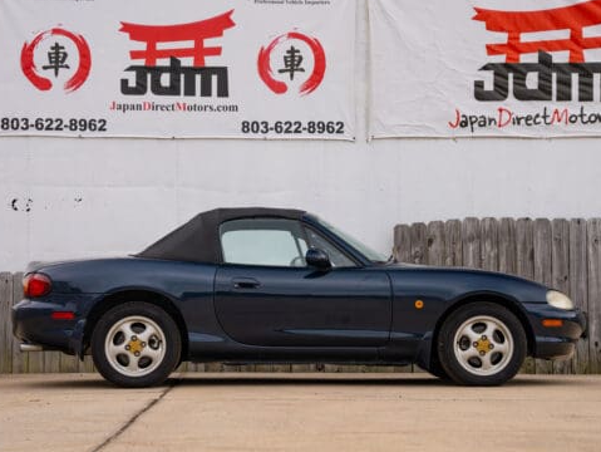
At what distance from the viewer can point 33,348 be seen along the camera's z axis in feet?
34.4

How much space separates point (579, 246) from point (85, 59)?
5.68 metres

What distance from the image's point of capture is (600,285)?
14.0 meters

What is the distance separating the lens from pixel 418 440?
22.4ft

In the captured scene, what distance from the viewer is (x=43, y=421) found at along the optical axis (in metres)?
7.84

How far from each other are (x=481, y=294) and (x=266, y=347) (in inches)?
66.4

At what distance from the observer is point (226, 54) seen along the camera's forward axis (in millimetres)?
15296

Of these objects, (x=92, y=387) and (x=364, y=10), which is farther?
(x=364, y=10)

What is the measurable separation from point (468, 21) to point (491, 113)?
3.50ft

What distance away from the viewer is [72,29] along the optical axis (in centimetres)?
1527

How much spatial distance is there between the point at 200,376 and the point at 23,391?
2449 millimetres

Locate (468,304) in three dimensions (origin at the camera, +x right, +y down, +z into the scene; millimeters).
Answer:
(1290, 602, 10643)

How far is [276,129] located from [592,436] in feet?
28.1

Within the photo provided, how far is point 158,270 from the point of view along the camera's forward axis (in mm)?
10535

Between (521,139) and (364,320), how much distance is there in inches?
211

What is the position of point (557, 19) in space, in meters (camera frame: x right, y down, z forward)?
(2.86, -2.29, 15.44)

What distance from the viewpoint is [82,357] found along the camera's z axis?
34.8ft

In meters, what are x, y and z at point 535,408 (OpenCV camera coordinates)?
(1.45, 1.13, 8.57)

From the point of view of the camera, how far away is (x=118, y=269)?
10520mm

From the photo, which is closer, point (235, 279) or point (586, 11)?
point (235, 279)
